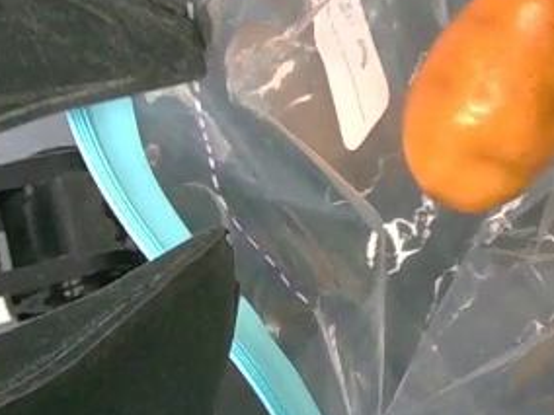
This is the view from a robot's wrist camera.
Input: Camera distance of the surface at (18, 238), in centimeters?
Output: 43.9 cm.
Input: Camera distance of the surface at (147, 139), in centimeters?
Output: 17.9 cm.
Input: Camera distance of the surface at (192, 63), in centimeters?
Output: 16.1 cm.
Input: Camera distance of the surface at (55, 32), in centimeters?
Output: 15.5 cm.
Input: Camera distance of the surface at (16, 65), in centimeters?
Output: 16.1 cm.
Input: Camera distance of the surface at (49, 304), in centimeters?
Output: 44.2 cm.
